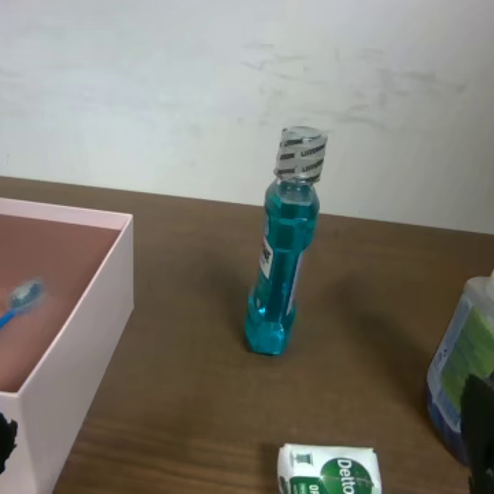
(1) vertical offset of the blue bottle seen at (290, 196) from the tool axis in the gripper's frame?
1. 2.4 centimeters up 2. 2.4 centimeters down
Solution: 2
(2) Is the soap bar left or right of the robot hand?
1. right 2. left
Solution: 1
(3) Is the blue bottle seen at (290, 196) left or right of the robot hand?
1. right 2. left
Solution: 1
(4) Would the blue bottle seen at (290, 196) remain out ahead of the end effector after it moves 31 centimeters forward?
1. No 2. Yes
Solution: 1
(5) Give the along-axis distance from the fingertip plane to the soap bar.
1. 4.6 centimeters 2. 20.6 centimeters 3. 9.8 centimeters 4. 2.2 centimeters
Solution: 3
